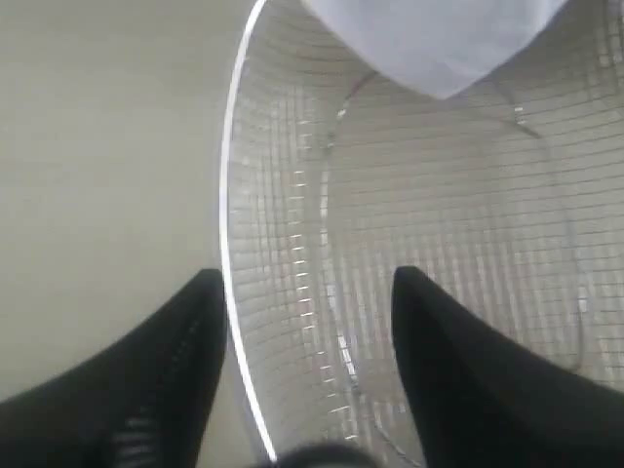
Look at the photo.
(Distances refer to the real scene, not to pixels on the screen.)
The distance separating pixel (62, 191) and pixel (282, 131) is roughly 11.7 cm.
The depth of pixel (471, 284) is 24.4 cm.
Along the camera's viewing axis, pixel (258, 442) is 22.8 cm out.
